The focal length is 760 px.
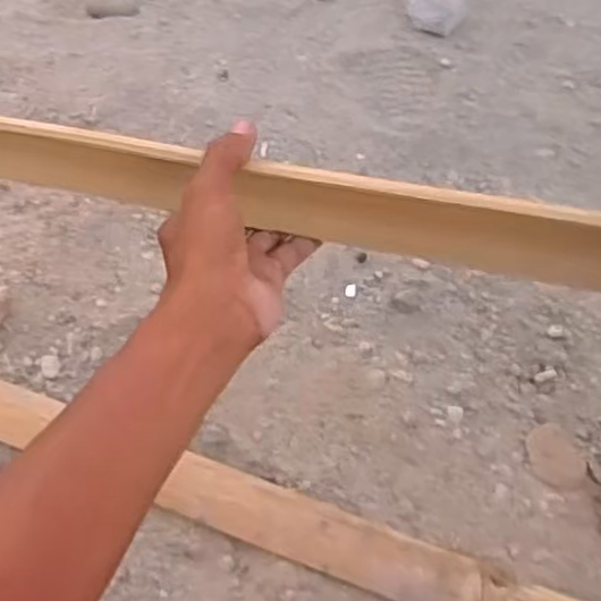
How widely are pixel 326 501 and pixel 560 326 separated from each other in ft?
0.948

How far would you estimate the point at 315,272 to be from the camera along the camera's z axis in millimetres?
768

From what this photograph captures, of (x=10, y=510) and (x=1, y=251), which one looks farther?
(x=1, y=251)

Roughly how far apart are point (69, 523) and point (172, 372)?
8.1 cm

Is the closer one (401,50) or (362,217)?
(362,217)

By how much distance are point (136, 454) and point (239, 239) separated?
0.122 meters

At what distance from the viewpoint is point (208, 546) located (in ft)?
2.140

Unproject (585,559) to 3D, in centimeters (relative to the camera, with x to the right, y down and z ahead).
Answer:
(22.5, 20.2, 66.7)

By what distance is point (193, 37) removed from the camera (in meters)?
0.950

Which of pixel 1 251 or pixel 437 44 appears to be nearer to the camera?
pixel 1 251

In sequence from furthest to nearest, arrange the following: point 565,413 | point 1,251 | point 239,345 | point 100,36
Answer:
point 100,36
point 1,251
point 565,413
point 239,345

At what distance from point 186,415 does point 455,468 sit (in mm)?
362

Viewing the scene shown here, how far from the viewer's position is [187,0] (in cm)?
99.4

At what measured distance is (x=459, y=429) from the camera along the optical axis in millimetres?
701

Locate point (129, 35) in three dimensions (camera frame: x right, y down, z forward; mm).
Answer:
(-222, -344, 947)

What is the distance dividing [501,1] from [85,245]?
0.661 meters

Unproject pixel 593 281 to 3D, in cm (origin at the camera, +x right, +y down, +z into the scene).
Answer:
(17.3, -1.3, 47.4)

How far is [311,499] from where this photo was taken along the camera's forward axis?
0.648m

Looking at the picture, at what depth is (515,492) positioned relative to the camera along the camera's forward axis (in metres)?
0.679

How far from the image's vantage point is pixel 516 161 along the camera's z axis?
863mm

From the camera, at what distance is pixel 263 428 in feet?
2.315

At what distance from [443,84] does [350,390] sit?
0.426 metres

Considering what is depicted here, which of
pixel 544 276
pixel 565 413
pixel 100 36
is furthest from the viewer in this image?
pixel 100 36
